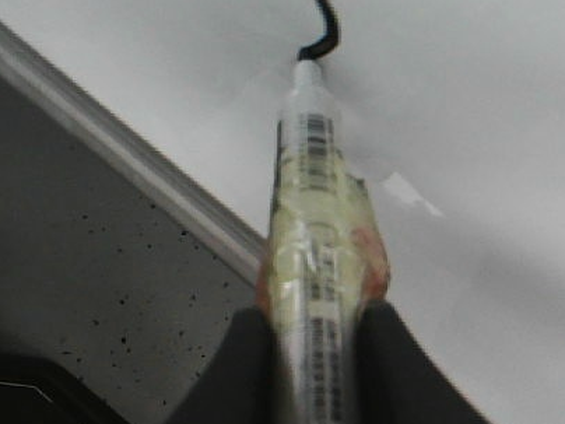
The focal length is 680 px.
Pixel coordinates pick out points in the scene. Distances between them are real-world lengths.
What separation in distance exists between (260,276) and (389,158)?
57mm

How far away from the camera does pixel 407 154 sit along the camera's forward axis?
16.4cm

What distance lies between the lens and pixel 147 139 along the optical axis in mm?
216

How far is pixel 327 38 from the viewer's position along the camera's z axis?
0.157 m

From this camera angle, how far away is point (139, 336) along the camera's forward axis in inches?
40.61

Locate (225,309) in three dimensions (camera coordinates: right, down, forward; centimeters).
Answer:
(-8.4, 14.5, 103.9)

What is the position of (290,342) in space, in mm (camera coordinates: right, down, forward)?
(1, 20, 106)

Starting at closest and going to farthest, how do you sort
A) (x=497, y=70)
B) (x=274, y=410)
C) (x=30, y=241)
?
(x=274, y=410)
(x=497, y=70)
(x=30, y=241)

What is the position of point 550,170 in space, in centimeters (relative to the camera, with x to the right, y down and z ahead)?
(5.8, -0.9, 14.5)

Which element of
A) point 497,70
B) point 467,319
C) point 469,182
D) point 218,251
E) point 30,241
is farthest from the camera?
point 30,241

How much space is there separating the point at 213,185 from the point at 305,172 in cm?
8.5

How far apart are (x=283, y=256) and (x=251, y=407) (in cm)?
3.8

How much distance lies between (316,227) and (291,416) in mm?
35

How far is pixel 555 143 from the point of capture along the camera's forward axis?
14.0 centimetres

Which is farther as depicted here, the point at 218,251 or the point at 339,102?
the point at 218,251

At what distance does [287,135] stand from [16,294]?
98.8 cm

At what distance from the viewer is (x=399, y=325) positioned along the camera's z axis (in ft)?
0.348

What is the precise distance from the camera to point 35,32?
214 mm

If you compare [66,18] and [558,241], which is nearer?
[558,241]

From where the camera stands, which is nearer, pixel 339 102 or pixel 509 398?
pixel 339 102

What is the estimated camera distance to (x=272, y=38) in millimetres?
166

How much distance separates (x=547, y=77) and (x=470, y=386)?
0.102 m

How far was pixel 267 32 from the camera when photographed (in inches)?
6.52
